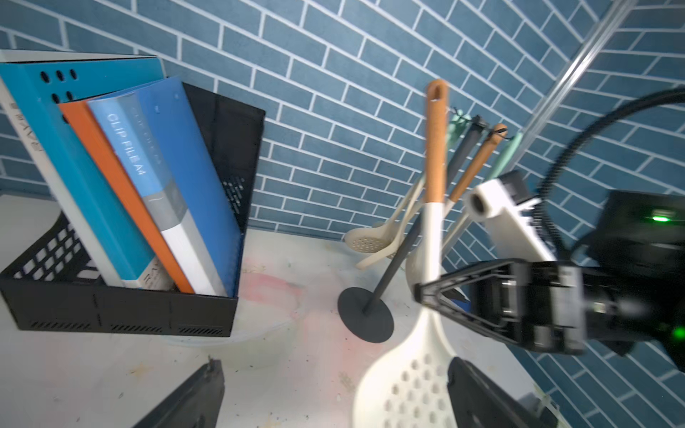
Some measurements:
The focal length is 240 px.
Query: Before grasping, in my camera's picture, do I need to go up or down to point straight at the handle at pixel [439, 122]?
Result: up
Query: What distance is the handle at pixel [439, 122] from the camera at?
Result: 18.7 cm
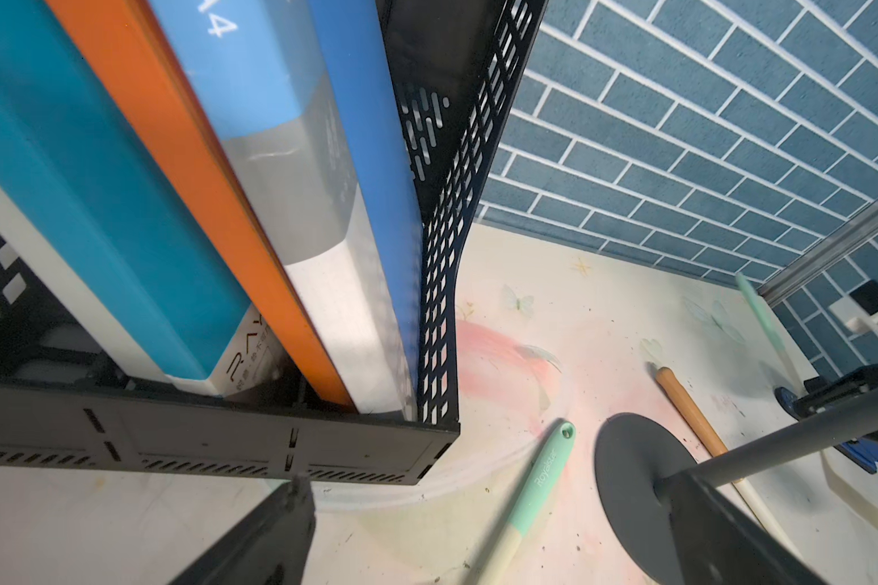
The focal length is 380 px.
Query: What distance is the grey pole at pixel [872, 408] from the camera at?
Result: 21.9 cm
